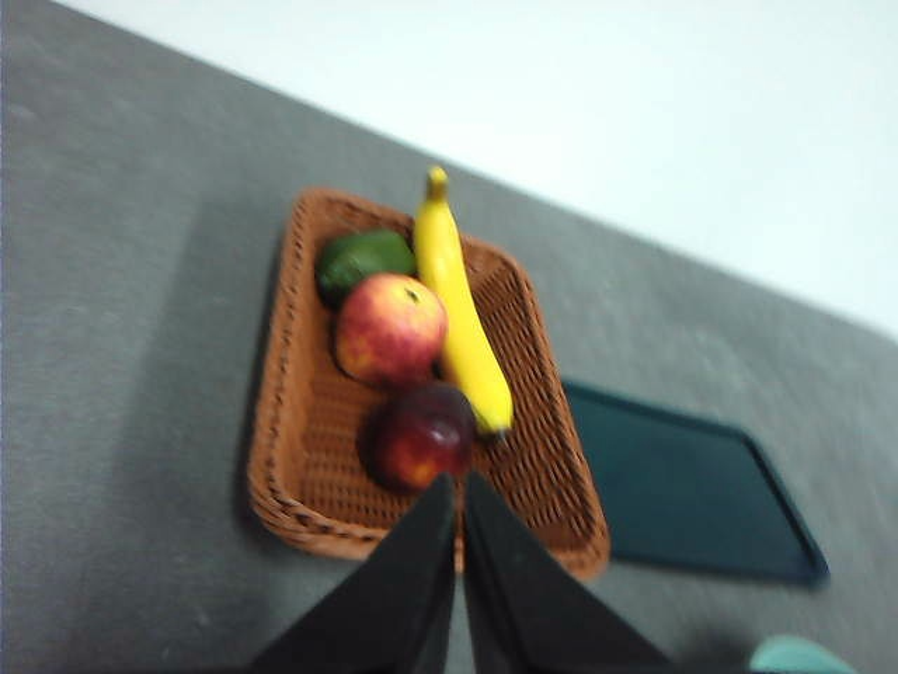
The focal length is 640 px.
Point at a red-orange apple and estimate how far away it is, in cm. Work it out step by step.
Location: (390, 322)
Endpoints: (372, 384), (407, 277)
Apparent size = √((407 − 372)² + (384 − 277)²) = 113 px
Real size ≈ 7.2 cm
Distance from the camera = focal length × real size ÷ apparent size = 640 × 7.2 ÷ 113 = 40.8 cm
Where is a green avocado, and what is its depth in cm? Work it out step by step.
Location: (351, 259)
Endpoints: (317, 281), (406, 243)
Apparent size = √((406 − 317)² + (281 − 243)²) = 97 px
Real size ≈ 7.2 cm
Distance from the camera = focal length × real size ÷ apparent size = 640 × 7.2 ÷ 97 = 47.5 cm
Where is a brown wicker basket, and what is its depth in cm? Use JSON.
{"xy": [313, 492], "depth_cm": 34.9}
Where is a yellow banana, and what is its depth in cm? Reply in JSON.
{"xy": [469, 364], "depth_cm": 42.5}
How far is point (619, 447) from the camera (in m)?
0.517
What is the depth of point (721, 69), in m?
0.732
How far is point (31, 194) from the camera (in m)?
0.421
